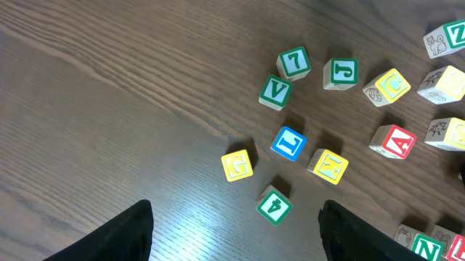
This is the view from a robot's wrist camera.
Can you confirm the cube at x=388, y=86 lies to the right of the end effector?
yes

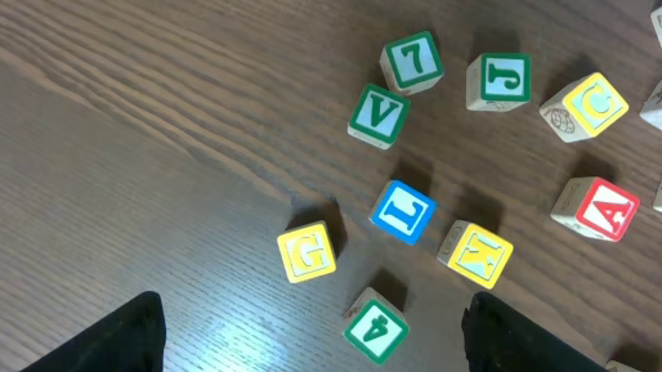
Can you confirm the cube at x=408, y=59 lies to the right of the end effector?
yes

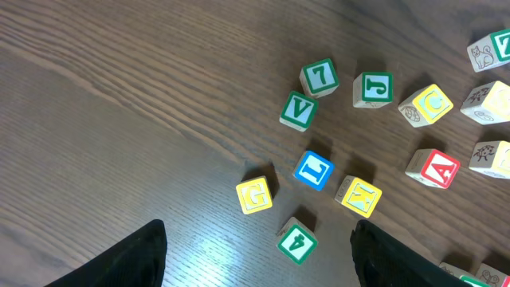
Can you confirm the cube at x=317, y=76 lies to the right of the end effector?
yes

